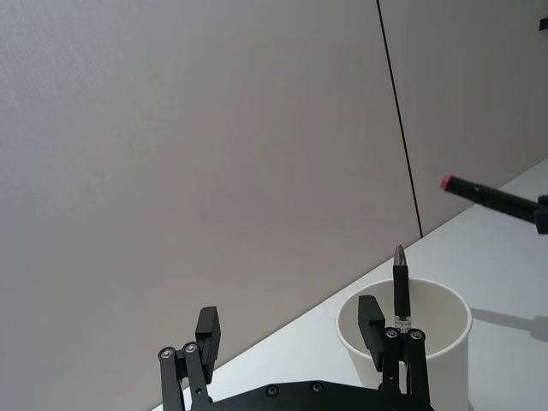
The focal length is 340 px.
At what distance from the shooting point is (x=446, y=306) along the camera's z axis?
0.785 feet

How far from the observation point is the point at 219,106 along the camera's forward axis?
349 millimetres

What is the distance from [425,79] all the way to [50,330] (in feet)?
1.805

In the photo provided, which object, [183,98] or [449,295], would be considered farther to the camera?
[183,98]

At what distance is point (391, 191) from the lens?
485 mm

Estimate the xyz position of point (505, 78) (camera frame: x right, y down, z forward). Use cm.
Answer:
(41.0, -21.9, 59.6)

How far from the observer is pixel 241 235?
1.245ft

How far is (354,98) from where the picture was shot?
43.2cm

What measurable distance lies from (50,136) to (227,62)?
17.8cm

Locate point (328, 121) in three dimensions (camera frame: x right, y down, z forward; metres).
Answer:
(0.065, -0.098, 0.416)

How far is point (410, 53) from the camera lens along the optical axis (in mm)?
471

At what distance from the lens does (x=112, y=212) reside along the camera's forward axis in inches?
12.35

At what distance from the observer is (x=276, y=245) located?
40.3cm

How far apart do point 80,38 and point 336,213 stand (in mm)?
328

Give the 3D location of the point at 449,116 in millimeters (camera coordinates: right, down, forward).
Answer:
(274, -133, 529)

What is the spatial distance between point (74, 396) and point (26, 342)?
0.233 feet

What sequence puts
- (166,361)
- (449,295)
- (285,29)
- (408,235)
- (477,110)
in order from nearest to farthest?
(166,361), (449,295), (285,29), (408,235), (477,110)

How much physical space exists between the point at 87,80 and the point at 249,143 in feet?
0.531

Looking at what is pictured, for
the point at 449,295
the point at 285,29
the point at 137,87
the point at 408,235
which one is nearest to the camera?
the point at 449,295

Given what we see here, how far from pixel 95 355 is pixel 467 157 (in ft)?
1.952

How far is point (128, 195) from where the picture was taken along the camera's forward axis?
0.318 metres

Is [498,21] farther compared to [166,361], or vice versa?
[498,21]
